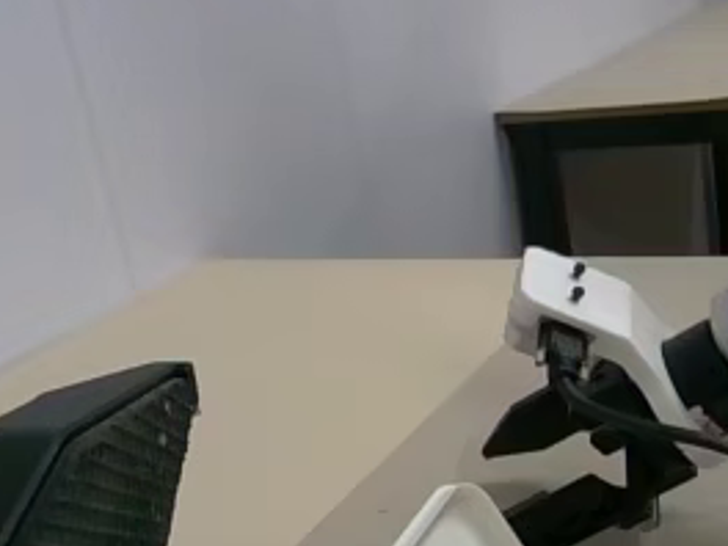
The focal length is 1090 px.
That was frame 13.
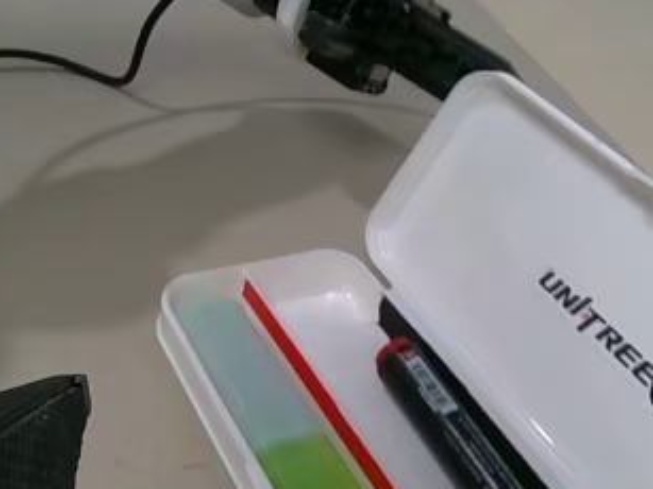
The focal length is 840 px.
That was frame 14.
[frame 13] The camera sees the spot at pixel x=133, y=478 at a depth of 0.089 m.
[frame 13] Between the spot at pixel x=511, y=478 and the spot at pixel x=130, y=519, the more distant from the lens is the spot at pixel x=511, y=478.
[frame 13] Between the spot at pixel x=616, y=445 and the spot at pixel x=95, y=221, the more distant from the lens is the spot at pixel x=95, y=221.
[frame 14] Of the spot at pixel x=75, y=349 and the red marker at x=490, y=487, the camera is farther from the spot at pixel x=75, y=349.
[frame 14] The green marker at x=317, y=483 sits 0.261 m from the camera.
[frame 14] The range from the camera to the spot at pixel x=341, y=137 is 0.471 m.
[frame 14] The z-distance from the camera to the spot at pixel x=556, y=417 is 0.270 m.
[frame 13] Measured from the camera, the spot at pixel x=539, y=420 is 0.448 m away.
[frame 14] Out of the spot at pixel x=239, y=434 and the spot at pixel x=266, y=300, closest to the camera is the spot at pixel x=239, y=434.
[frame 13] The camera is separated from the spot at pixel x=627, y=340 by 0.403 m.
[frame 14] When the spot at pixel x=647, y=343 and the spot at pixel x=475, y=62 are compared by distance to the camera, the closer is the spot at pixel x=647, y=343.
